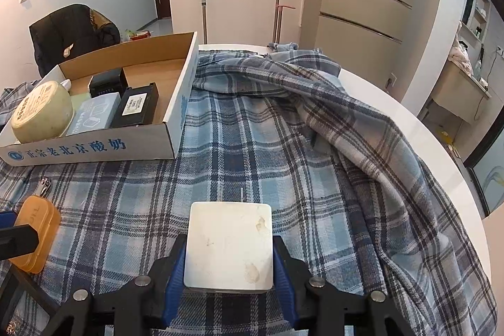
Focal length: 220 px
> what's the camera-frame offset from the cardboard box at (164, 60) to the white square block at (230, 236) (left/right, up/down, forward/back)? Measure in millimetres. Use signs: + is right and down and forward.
[+88, +200, -144]
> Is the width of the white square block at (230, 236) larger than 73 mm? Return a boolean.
false
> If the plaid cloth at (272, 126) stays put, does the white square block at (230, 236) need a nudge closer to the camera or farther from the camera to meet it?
farther
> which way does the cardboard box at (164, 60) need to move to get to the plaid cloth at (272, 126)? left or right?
right
